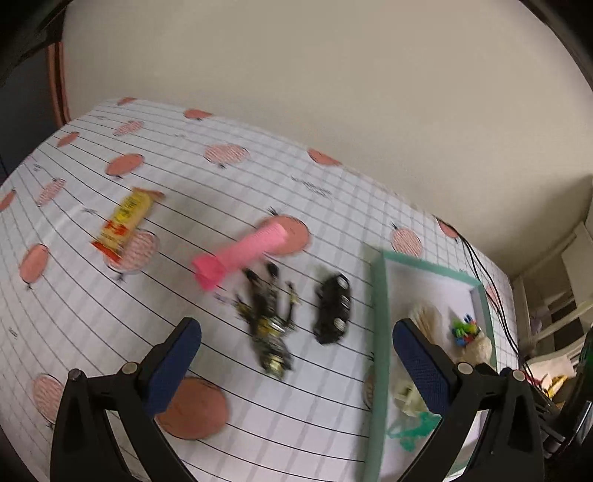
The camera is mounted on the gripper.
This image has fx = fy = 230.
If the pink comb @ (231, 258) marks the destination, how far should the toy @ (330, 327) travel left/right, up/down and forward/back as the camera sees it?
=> left: 3.7 in / up: 2.5 in / forward: 0.6 in
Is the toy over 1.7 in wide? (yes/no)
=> no
